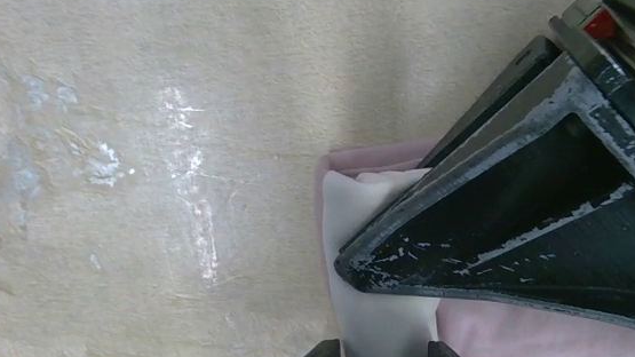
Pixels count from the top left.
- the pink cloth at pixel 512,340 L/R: Right
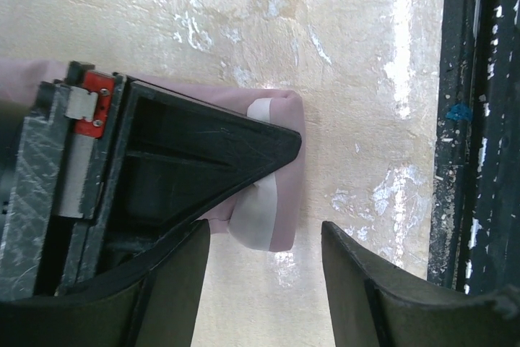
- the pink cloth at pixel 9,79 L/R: Left
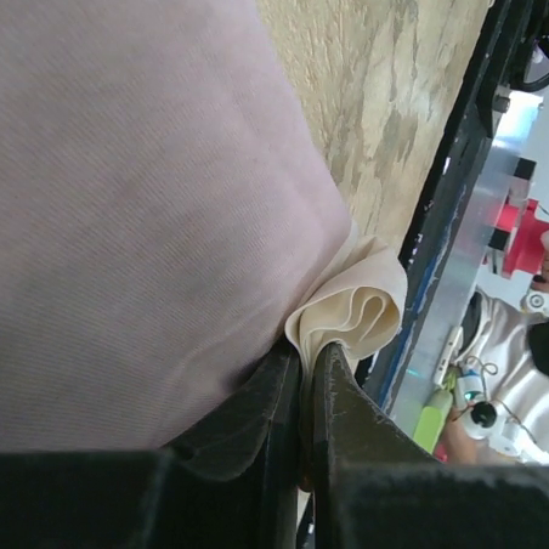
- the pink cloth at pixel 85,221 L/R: Left
